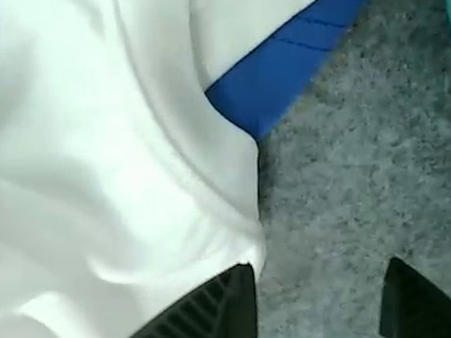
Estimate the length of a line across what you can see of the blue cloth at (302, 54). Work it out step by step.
Real size: about 4.7 cm
Edges: (229, 118), (366, 1)
Size in pixels = sqrt((366 - 229)^2 + (118 - 1)^2) = 180 px
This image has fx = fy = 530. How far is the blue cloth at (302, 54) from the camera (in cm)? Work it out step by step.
Depth = focal length * real size / size in pixels = 530 * 4.7 / 180 = 13.8 cm
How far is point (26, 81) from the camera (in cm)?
12.9
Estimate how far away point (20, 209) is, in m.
0.124
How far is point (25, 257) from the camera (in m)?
0.119
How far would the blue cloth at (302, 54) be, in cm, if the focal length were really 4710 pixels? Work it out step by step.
Depth = focal length * real size / size in pixels = 4710 * 4.7 / 180 = 123.0 cm
